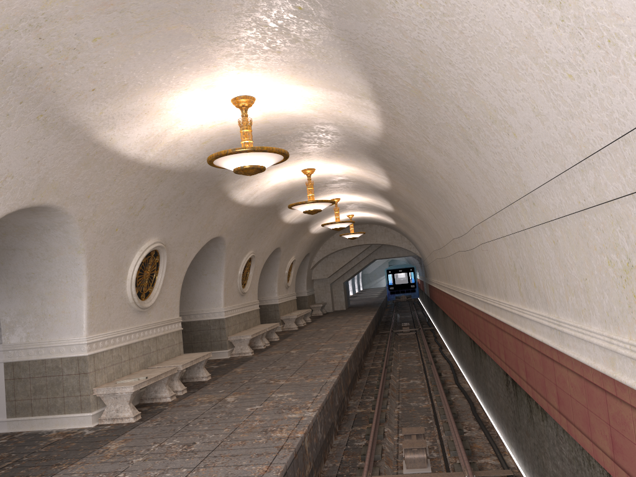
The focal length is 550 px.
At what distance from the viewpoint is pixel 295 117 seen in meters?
7.67

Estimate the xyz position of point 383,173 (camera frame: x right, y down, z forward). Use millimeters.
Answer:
(1250, -1238, 10510)

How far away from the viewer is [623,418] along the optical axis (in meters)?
3.18

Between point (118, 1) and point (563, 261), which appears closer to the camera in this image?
point (563, 261)

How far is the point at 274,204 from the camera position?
1383 centimetres

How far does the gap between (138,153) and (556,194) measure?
5.33m

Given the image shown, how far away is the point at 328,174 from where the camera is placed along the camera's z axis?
12.3 metres

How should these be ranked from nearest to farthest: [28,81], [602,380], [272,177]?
[602,380] → [28,81] → [272,177]

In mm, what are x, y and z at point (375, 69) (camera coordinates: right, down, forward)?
(508, -1498, 4875)

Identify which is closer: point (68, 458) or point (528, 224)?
point (528, 224)

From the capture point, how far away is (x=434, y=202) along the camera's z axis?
930cm

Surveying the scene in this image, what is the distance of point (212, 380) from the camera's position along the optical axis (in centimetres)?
1042

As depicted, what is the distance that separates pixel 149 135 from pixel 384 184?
6186 millimetres

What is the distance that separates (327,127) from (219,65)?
2586 millimetres

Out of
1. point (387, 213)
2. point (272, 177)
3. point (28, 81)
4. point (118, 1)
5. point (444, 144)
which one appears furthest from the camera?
point (387, 213)

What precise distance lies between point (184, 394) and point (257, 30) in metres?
6.53

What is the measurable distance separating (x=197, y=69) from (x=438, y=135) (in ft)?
8.42

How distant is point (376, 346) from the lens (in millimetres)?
20478

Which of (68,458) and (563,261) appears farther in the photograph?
(68,458)

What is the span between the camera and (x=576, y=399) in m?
4.07

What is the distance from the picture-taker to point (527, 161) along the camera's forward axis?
12.1 ft

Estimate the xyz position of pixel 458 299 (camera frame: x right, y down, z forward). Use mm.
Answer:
(3099, 1348, 12132)

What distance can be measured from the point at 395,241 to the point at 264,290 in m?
8.27
